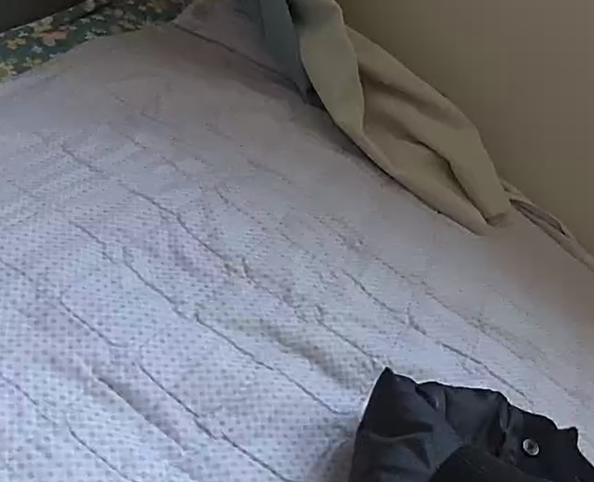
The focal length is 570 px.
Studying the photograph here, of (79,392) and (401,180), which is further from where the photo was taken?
(401,180)

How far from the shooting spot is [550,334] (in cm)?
61.6

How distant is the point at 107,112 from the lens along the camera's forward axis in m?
0.593

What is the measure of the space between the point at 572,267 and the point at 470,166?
0.227 metres

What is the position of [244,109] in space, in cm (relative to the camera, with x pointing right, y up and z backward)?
(-6.2, 17.0, -71.0)

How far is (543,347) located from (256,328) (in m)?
0.350

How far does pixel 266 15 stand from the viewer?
0.757 m

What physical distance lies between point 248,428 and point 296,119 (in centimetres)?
48.1

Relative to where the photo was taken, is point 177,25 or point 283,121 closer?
point 283,121

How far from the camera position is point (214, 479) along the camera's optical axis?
0.313m

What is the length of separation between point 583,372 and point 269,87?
552mm

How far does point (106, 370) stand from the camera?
0.340 m

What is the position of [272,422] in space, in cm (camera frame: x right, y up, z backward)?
(-1.6, -12.2, -36.7)

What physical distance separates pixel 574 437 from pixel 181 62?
66.4 cm

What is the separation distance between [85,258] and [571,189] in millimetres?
774

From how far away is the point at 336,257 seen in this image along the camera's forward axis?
1.798ft

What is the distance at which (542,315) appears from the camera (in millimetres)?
641

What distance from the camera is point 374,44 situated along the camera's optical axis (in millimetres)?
818

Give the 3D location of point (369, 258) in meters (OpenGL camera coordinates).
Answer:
(0.073, -0.017, -0.568)

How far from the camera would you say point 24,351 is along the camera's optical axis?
12.70 inches

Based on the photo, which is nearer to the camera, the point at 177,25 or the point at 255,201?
the point at 255,201

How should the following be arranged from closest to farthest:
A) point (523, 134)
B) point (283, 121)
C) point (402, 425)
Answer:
point (402, 425), point (283, 121), point (523, 134)

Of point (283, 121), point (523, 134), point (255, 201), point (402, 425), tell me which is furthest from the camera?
point (523, 134)
